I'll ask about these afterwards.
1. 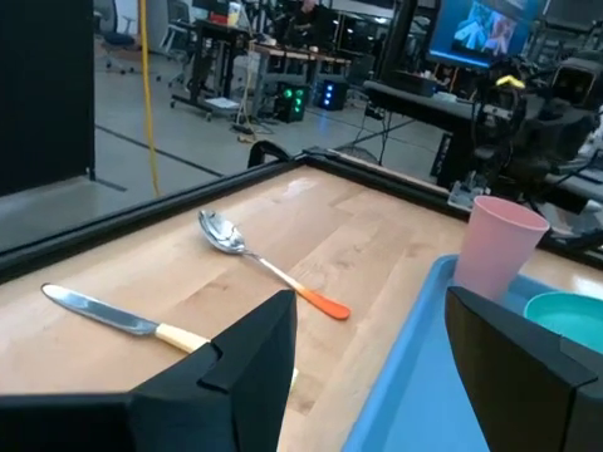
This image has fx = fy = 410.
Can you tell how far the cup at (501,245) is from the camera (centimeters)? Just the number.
42
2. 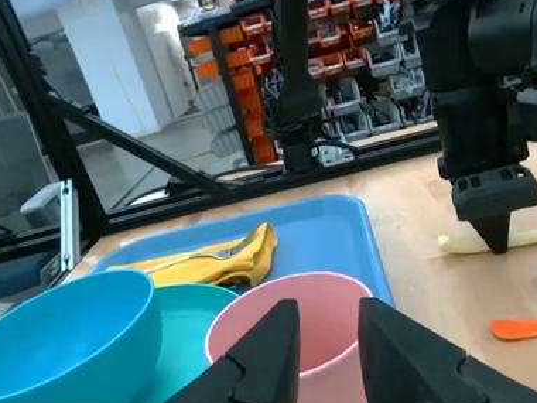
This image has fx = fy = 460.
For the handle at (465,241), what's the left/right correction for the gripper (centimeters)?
16 to the right
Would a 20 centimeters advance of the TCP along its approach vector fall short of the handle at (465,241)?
yes
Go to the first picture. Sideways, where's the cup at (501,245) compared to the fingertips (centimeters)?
17 to the right
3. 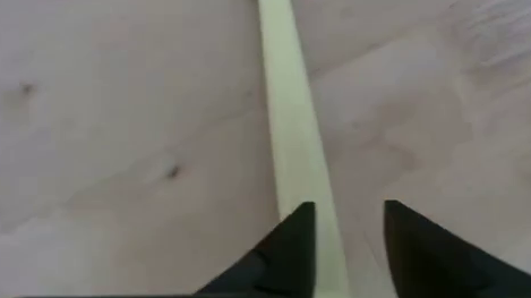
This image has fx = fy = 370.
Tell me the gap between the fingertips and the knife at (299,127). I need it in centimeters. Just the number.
4
